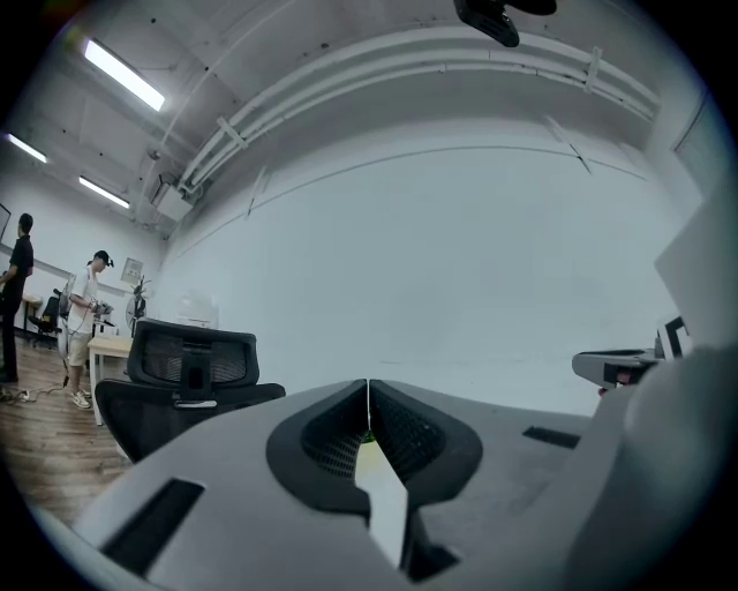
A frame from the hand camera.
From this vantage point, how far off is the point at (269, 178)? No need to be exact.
1.40 m
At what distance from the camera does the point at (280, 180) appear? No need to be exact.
1.29 m
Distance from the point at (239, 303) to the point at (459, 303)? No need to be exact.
1.31 m
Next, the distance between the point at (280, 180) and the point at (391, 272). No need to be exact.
1.39 m
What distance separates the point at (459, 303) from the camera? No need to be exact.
0.58 m
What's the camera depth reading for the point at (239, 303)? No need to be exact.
1.06 m
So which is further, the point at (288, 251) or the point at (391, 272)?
the point at (288, 251)
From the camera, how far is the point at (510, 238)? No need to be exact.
0.56 m
